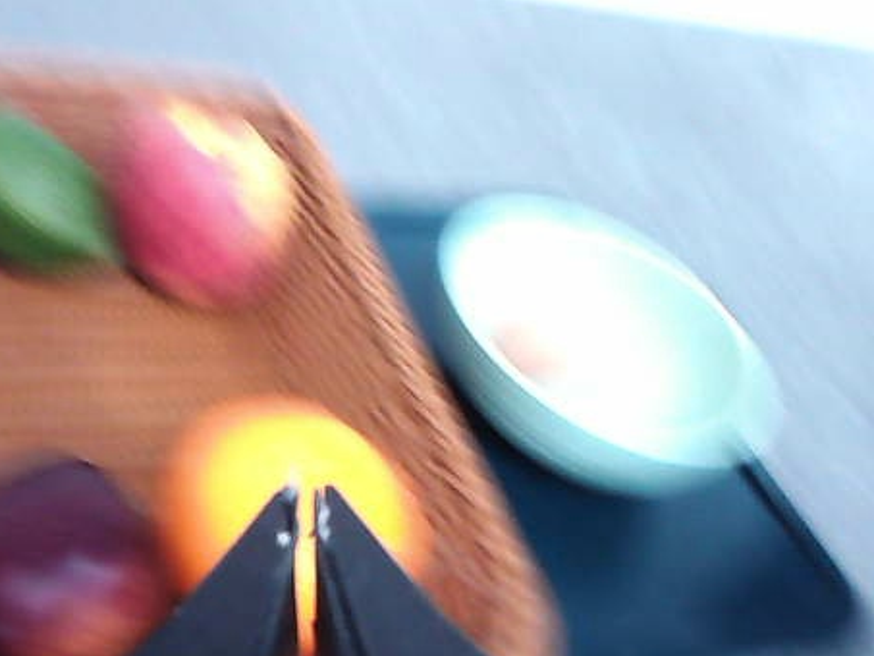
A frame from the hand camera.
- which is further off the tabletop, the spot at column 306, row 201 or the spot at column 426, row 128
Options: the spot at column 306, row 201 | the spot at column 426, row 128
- the spot at column 306, row 201
